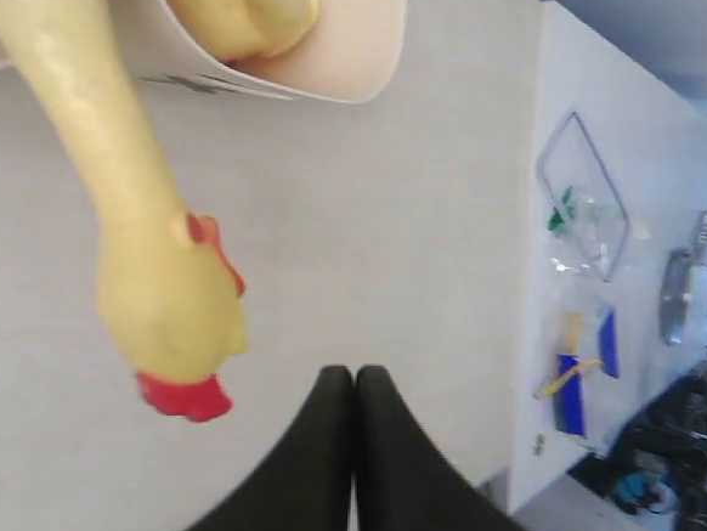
the point at [482, 256] z distance from camera - 801 millimetres
range to the point at [480, 117] - 756 millimetres
est. distance the point at [686, 383] to the point at [555, 376] - 1019 millimetres
front-most of the point at [324, 311], the point at [555, 376] - The point at [324, 311]
